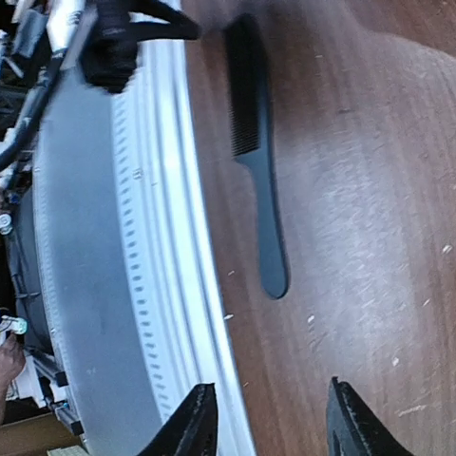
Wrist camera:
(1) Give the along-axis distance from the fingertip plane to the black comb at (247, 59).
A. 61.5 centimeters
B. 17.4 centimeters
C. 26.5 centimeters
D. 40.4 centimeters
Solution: B
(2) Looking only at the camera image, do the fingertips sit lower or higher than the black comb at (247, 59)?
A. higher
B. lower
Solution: B
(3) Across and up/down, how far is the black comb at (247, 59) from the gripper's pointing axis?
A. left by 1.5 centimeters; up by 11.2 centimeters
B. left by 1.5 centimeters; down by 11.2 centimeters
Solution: A
